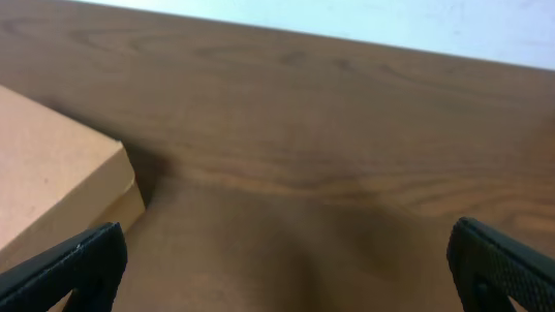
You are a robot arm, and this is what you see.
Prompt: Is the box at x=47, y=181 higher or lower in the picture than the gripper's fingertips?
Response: Higher.

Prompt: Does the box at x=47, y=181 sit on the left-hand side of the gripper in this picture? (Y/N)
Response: Y.

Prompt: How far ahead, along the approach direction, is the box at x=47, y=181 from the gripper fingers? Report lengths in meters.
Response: 0.119 m.

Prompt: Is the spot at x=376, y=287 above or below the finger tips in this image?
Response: Below.

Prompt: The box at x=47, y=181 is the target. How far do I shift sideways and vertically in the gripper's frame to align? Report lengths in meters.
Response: Left by 0.164 m / down by 0.060 m.

